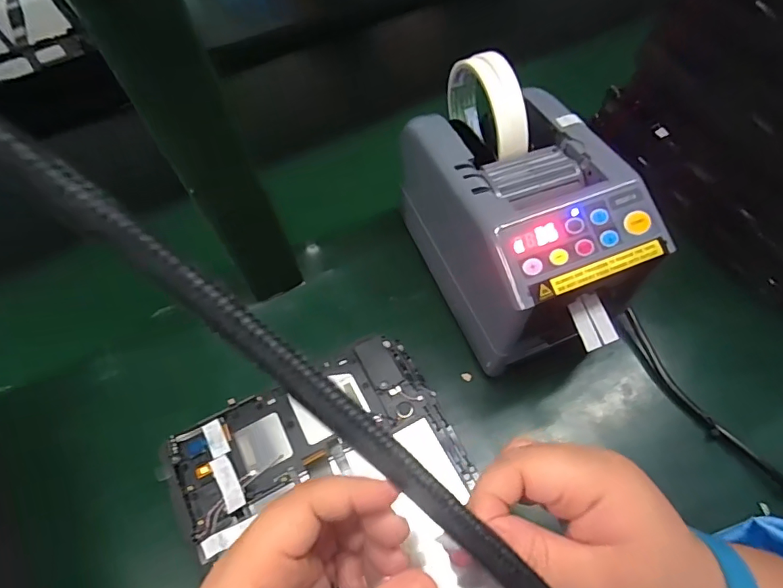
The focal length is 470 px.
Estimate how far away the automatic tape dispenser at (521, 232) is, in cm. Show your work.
Opposite edges: (457, 60), (609, 343)
True size: about 23.0 cm
Size in pixels = sqrt((609 - 457)^2 + (343 - 60)^2) = 321 px
Distance from the camera = focal length * true size / size in pixels = 470 * 23.0 / 321 = 33.7 cm
